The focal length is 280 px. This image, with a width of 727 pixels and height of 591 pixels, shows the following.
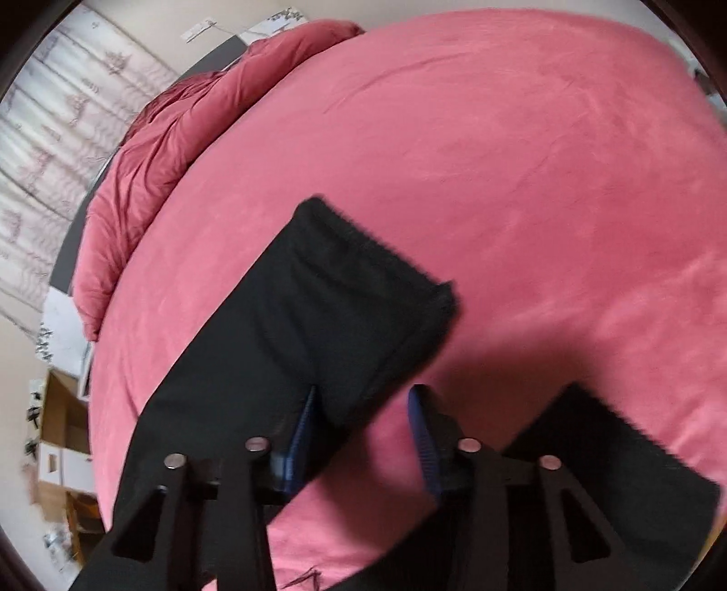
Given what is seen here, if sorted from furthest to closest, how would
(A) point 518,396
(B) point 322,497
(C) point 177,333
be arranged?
1. (C) point 177,333
2. (B) point 322,497
3. (A) point 518,396

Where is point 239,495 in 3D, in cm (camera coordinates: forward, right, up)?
(5.5, -3.1, -4.5)

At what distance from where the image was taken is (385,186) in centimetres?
18.8

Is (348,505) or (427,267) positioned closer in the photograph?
(348,505)

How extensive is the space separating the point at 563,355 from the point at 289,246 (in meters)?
0.17

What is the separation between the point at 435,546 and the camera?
3.56 inches

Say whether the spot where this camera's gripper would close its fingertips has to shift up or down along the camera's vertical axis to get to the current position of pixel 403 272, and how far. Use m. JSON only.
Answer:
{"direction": "up", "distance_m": 0.059}

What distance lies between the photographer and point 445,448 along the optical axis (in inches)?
2.94

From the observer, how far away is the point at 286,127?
0.36m

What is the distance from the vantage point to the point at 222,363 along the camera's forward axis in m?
0.16

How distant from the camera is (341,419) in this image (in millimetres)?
132

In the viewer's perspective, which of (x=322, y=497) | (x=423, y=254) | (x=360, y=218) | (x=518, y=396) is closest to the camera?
(x=518, y=396)

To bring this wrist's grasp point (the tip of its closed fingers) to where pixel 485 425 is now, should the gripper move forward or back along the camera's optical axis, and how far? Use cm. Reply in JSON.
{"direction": "back", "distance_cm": 2.6}

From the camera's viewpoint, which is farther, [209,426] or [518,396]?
[209,426]

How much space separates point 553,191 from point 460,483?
160 mm

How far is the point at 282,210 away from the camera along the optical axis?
0.24m

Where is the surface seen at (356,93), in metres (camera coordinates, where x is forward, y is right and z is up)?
(0.301, -0.007, 0.317)

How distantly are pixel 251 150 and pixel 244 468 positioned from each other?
0.50 m

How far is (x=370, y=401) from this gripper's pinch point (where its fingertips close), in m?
0.005

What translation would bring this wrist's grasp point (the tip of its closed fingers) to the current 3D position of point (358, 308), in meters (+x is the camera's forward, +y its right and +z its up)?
(0.010, -0.002, 0.041)

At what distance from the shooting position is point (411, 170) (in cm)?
18.3

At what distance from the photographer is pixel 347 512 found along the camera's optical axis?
0.12 metres

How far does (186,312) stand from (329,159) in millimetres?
224

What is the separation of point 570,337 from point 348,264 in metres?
0.12

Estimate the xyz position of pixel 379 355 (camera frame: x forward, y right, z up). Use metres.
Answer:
(0.129, 0.008, -0.018)

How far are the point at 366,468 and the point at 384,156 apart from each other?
0.733 ft
